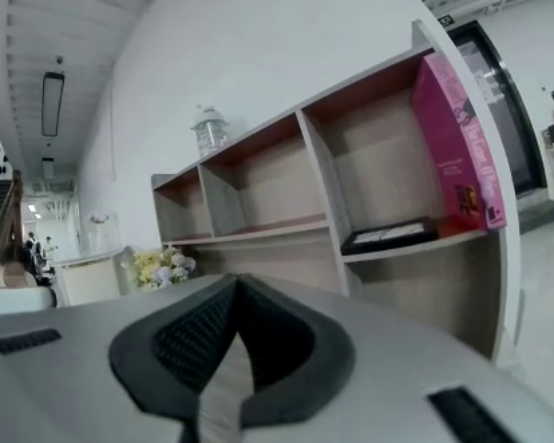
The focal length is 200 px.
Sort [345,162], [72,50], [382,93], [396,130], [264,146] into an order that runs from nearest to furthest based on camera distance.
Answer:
[382,93], [396,130], [345,162], [264,146], [72,50]

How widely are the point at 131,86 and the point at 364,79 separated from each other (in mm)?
1538

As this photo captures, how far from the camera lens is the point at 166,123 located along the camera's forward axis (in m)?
0.78

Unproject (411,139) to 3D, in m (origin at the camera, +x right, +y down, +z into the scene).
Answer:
(0.283, -0.152, 0.367)

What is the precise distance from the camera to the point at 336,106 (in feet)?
1.18

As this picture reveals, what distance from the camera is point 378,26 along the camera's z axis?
1.038 ft

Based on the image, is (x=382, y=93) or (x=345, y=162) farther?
(x=345, y=162)

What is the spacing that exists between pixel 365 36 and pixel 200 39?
0.67 meters

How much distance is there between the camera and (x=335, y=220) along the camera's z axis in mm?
358

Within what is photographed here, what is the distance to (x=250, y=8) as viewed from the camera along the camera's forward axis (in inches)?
17.48

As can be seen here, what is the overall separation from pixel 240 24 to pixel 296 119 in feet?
1.61

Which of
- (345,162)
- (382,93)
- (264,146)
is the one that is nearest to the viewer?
(382,93)

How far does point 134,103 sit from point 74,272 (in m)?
1.11

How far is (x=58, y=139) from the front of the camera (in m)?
1.94

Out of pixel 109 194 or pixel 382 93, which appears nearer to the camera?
pixel 382 93

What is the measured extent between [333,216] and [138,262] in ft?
1.97

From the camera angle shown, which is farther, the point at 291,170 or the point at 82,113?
the point at 82,113

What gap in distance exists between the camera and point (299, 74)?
44.0cm

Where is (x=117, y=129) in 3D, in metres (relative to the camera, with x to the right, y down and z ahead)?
(-1.283, -0.706, 1.188)

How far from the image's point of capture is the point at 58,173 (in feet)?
8.93

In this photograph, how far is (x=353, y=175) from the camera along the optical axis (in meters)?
0.44

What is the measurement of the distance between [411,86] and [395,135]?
0.11 metres

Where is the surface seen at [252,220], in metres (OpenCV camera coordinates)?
(-0.074, -0.003, 0.611)
